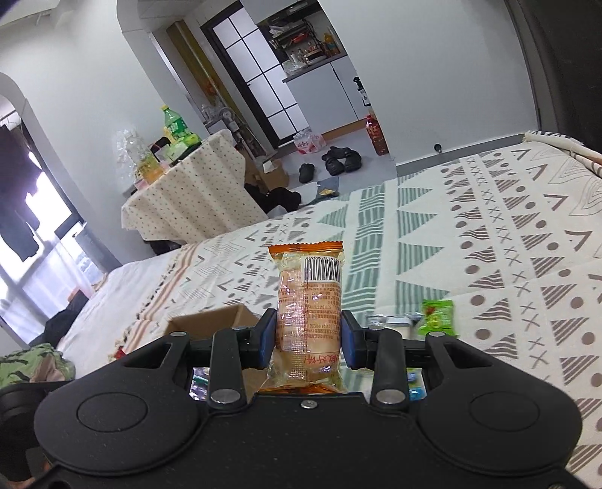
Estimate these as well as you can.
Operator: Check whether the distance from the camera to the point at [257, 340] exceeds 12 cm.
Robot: No
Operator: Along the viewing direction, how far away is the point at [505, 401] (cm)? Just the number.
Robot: 4.5
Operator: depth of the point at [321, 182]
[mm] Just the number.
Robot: 1886
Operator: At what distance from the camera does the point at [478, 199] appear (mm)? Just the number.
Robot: 388
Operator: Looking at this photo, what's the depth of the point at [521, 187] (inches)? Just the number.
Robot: 13.6
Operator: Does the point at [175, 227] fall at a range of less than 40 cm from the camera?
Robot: No
